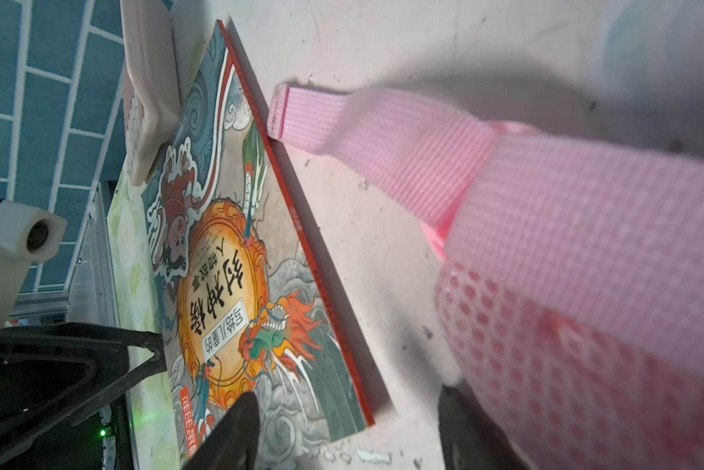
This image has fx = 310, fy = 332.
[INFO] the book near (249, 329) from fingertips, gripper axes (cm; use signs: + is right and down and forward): [-5.0, 3.5, 6.7]
